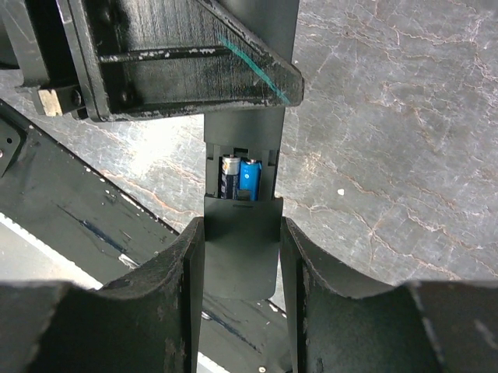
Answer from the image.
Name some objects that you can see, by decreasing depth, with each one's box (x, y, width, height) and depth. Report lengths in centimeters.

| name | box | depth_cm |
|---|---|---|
| blue battery | [239, 160, 22, 40] | 15.3 |
| black battery | [220, 155, 20, 45] | 15.2 |
| black metal bracket | [0, 0, 303, 121] | 11.3 |

